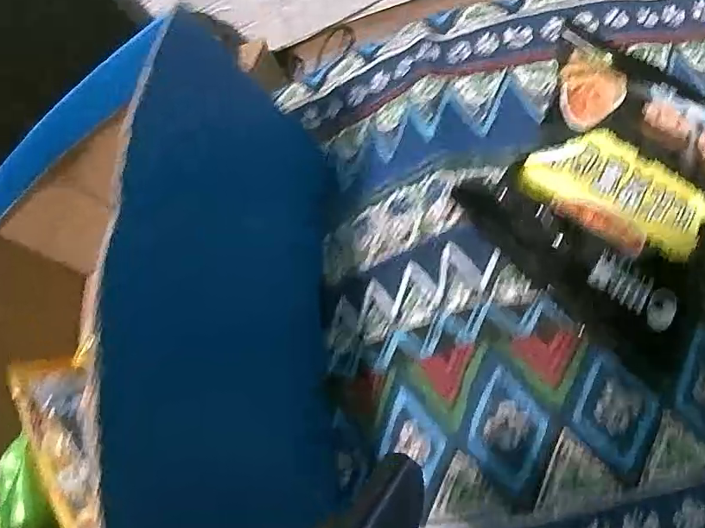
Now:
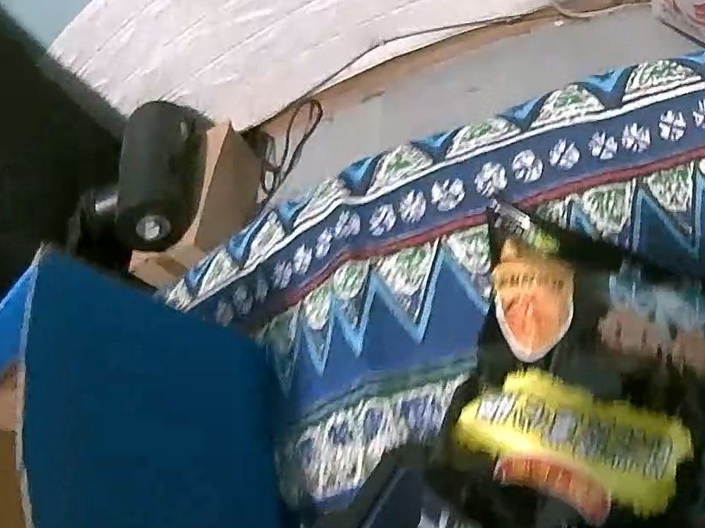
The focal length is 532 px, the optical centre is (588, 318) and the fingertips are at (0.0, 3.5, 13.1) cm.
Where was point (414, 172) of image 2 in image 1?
[490, 20]
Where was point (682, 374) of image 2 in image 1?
out of view
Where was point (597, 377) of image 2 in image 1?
[641, 141]
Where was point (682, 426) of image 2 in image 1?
out of view
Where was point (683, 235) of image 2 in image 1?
out of view
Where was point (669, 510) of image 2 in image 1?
[690, 260]
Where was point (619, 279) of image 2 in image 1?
[660, 89]
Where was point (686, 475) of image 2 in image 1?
out of view
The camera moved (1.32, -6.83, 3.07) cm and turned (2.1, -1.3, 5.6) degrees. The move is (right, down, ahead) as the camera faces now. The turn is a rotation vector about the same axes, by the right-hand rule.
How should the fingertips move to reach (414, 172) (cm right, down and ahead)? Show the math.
Same point in image 1: (490, 20)
Lens distortion: too large to triangulate
Estimated depth ~ 18.6 cm
Right of the camera ~ -6.5 cm
Down from the camera ~ -5.5 cm
Offset = (right, down, depth) - fingertips = (-6.5, -5.5, 18.6) - (0.0, 3.5, 13.1) = (-6.5, -9.0, 5.5) cm
Between the fingers? no
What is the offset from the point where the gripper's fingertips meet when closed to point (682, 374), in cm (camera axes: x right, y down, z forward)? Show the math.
Same point in image 1: out of view, so can't triangulate
Estimated depth ~ 14.5 cm
Right of the camera = (x - centre x) * depth / focal length = (682 - 588) * 14.5 / 532 = 2.6 cm
Down from the camera = (y - centre y) * depth / focal length = (374 - 318) * 14.5 / 532 = 1.5 cm
Offset = (right, down, depth) - fingertips = (2.6, 1.5, 14.5) - (0.0, 3.5, 13.1) = (2.6, -2.0, 1.4) cm
Between the fingers? no
